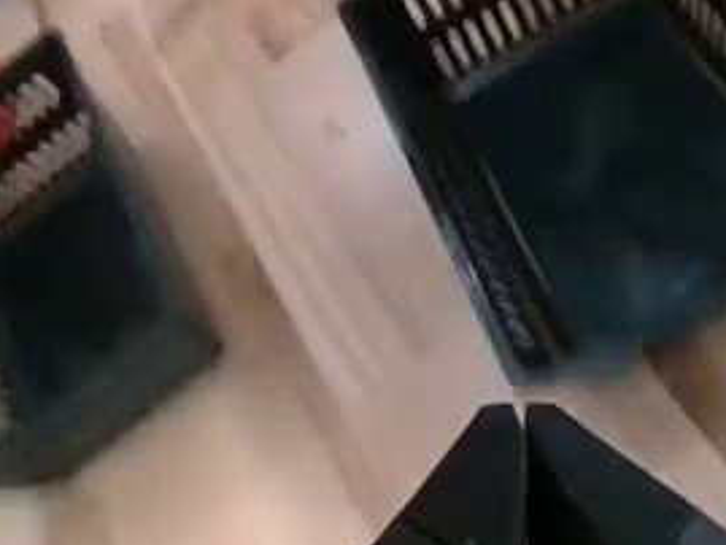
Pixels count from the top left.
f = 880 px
How far back from the lens is pixel 244,138 in cm?
36.8cm

How far back from the lens is pixel 446,397 in cm?
27.9cm

How far back from the lens is pixel 295,149 in cm?
35.2cm

How far back from the lens is pixel 333,538 in cm?
27.6cm

How far back from the lens is pixel 686,362 in cm?
24.9cm

How far back from the lens is pixel 506,395 in cm?
27.0cm

depth of pixel 268,49
Answer in cm.
38.3cm

